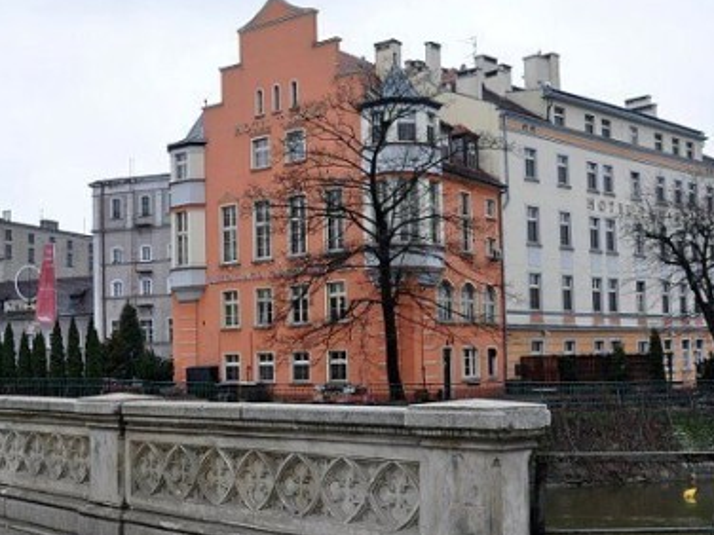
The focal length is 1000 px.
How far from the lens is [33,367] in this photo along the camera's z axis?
50603 millimetres

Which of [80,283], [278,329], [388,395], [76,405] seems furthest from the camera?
[80,283]

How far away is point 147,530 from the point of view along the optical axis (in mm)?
7640

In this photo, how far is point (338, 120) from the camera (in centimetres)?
3945

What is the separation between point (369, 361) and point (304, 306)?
14.0 ft

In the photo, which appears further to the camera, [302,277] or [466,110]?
[466,110]

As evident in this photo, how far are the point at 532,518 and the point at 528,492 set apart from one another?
221 mm

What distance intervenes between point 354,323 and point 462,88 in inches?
900

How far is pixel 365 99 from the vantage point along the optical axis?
126 feet

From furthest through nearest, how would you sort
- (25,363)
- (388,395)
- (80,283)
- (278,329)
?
(80,283), (25,363), (278,329), (388,395)

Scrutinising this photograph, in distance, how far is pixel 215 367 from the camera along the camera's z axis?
45299 millimetres

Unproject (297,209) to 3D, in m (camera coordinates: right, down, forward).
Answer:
(-2.20, -2.13, 36.82)

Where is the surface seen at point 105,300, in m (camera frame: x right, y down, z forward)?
(-18.33, 2.41, 72.37)

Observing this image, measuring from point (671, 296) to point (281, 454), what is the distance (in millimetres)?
57679

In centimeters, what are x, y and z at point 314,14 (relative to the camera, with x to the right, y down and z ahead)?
(-187, -1102, 4389)

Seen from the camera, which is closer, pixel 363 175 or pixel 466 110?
pixel 363 175

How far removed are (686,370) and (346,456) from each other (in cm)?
5743

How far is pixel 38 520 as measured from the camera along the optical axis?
29.6ft

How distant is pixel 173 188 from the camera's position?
159 feet

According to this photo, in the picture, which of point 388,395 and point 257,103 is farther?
point 257,103

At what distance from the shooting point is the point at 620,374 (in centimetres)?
4230

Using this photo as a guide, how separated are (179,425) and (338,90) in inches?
1381

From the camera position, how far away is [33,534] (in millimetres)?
8806
